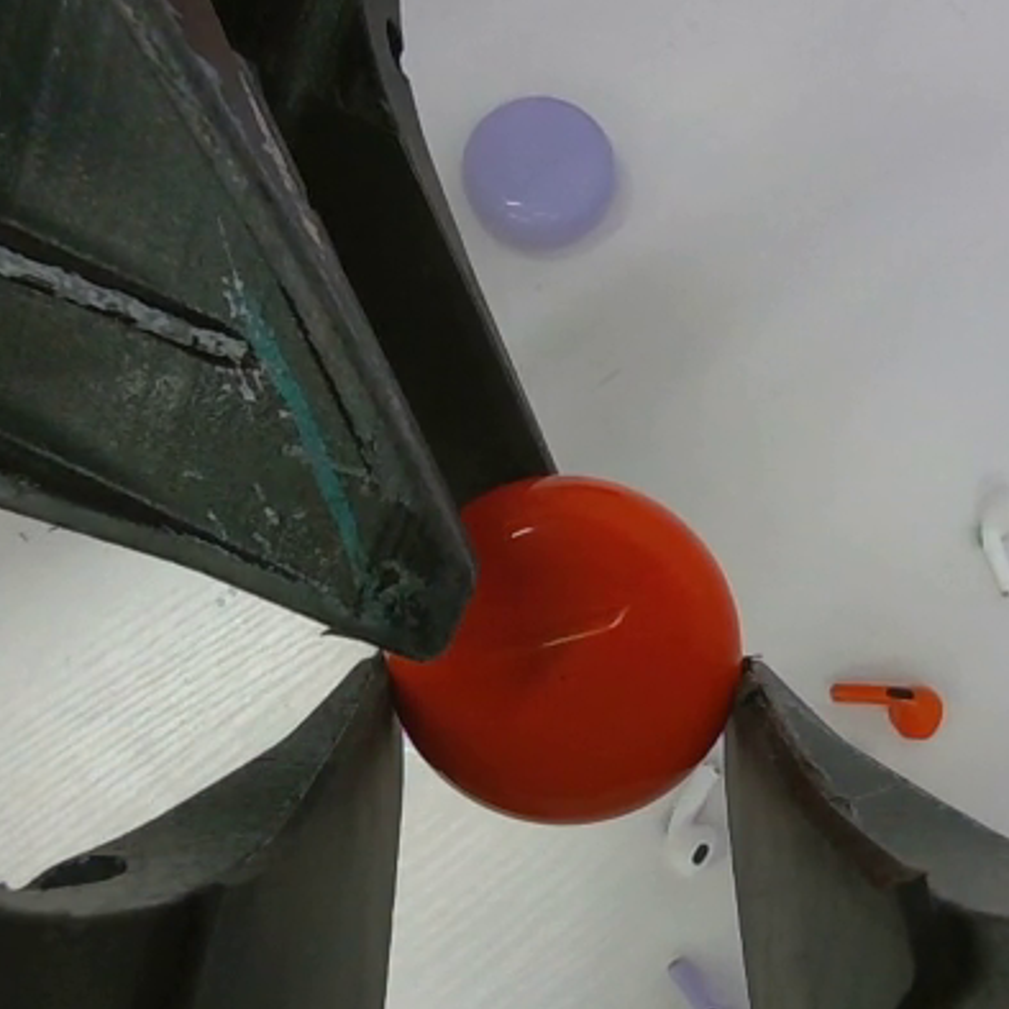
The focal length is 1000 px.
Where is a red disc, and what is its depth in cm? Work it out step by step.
Position in the image: (574, 697)
Edges: (499, 808), (651, 503)
Span in the image = √((651 − 499)² + (808 − 503)²) = 341 px
Actual span ≈ 4.6 cm
Distance from the camera = focal length × actual span ÷ span in the image = 1000 × 4.6 ÷ 341 = 13.5 cm
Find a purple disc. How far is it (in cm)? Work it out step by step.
Position in the image: (541, 177)
Edges: (464, 172), (613, 172)
Span in the image = 613 − 464 = 149 px
Actual span ≈ 4.7 cm
Distance from the camera = focal length × actual span ÷ span in the image = 1000 × 4.7 ÷ 149 = 31.5 cm
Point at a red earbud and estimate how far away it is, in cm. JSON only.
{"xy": [910, 705], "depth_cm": 29.5}
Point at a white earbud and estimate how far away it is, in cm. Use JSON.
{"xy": [1007, 513], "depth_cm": 30.5}
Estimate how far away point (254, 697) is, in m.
0.300
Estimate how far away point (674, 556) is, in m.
0.131
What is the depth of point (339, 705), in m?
0.122
